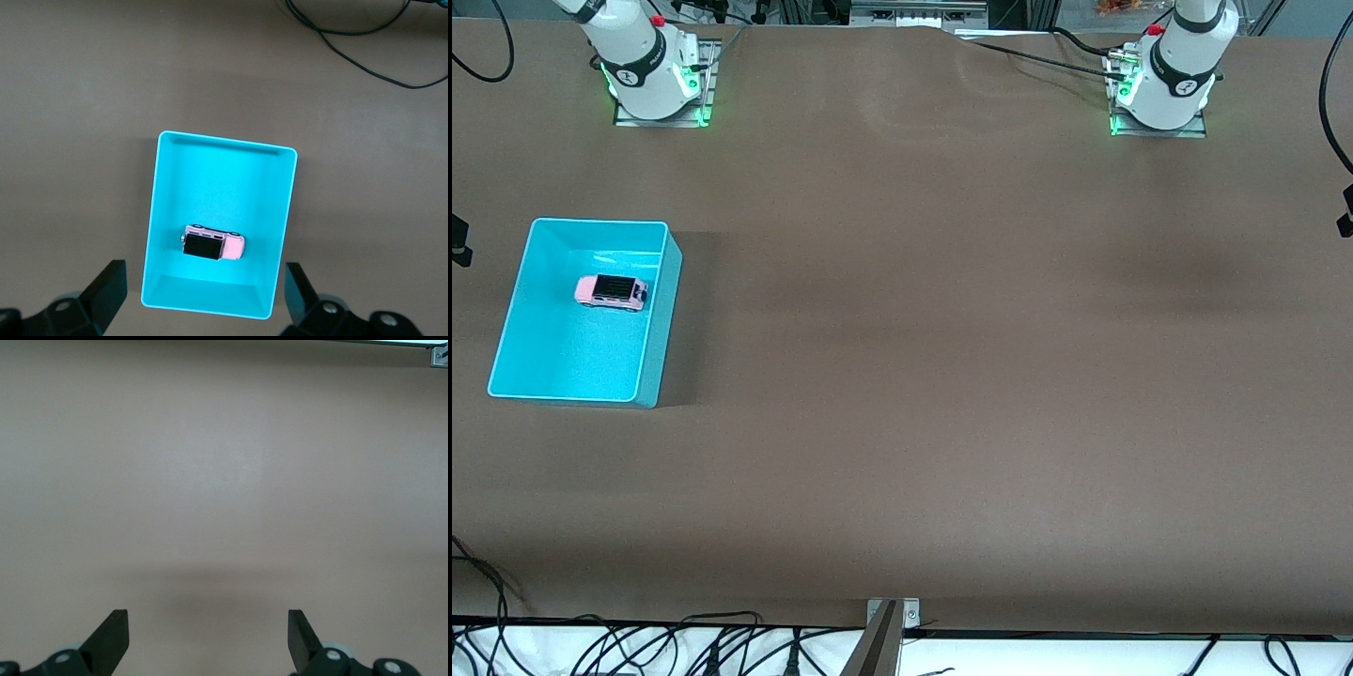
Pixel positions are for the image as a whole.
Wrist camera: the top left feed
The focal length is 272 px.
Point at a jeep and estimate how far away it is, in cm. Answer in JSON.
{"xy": [213, 245], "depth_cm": 52.6}
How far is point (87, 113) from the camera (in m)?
0.550
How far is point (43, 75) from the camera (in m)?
0.542
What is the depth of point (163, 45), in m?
0.543
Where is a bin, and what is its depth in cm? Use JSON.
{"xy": [224, 185], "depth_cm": 56.4}
